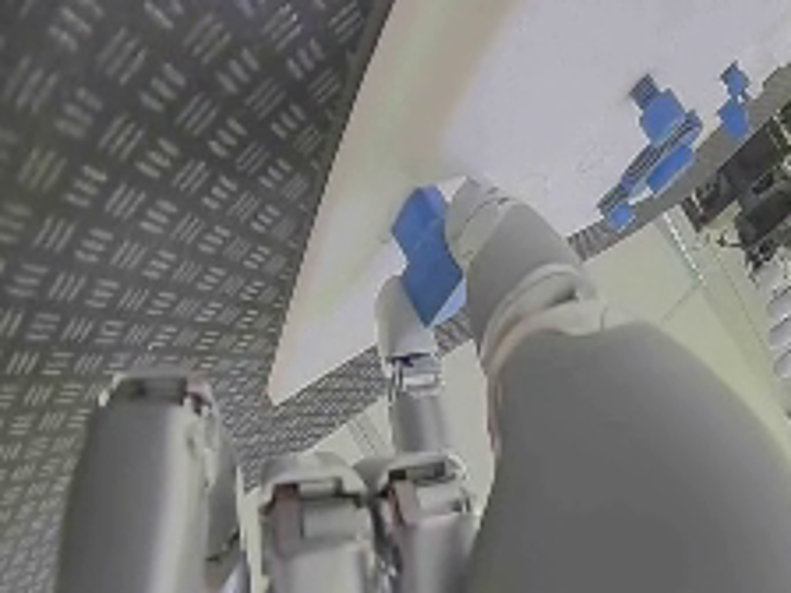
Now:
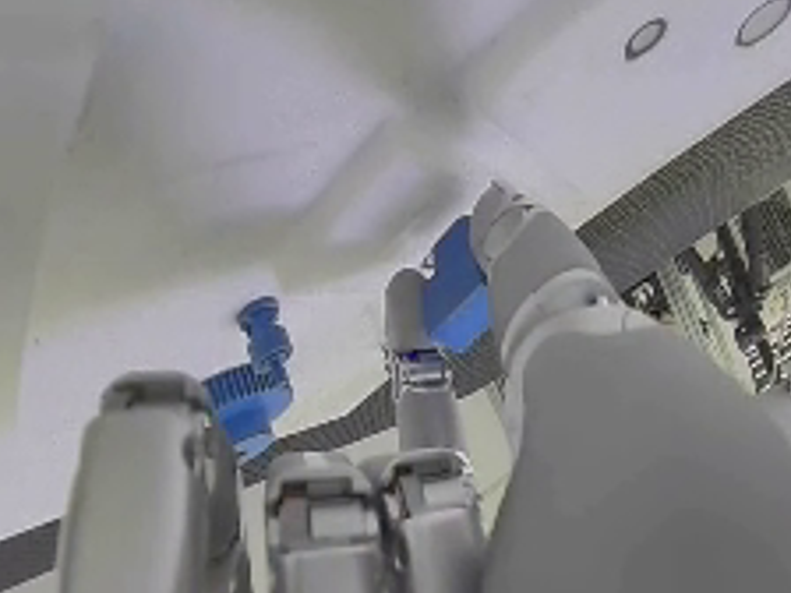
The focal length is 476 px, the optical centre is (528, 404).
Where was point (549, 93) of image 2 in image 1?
out of view
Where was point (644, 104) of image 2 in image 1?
out of view
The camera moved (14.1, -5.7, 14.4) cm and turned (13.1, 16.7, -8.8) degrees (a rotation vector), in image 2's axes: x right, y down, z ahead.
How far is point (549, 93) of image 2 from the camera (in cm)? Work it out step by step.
In image 1: out of view, so can't triangulate
Depth by eye ≈ 11.3 cm
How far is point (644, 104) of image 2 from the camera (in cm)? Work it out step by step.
In image 1: out of view, so can't triangulate
Depth by eye ≈ 14.8 cm
